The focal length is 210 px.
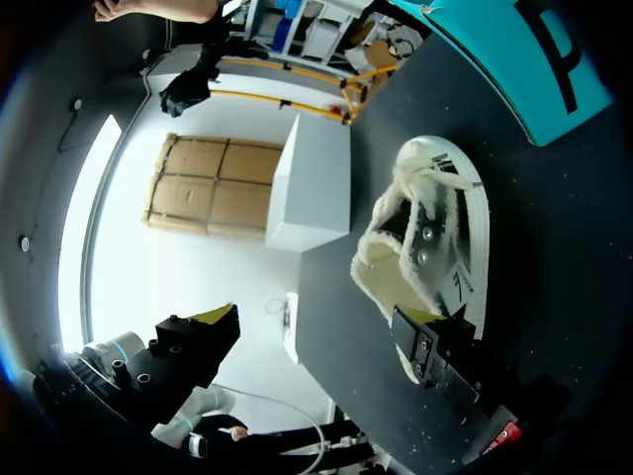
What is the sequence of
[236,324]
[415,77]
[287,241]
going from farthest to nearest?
[287,241] → [415,77] → [236,324]

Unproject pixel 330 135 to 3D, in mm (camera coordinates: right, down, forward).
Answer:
(37, -243, 472)

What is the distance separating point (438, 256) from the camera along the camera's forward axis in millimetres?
133

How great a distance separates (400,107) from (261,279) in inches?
57.16

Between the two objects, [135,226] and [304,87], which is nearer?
[135,226]

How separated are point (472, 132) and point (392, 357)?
30.6 cm

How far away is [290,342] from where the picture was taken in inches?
51.42

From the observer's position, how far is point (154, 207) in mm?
1242

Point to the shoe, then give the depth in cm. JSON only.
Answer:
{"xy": [435, 247], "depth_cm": 13.4}

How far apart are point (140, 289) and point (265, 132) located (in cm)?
174.6

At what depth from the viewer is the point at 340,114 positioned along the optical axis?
78.90 inches

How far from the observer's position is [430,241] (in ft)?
0.44

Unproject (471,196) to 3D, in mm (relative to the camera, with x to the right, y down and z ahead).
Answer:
(137, -33, 145)

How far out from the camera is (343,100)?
6.010 ft

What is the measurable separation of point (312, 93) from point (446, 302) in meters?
2.21

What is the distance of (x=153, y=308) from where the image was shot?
1.19 metres

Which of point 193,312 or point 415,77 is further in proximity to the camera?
point 193,312

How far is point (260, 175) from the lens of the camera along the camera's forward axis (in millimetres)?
1517
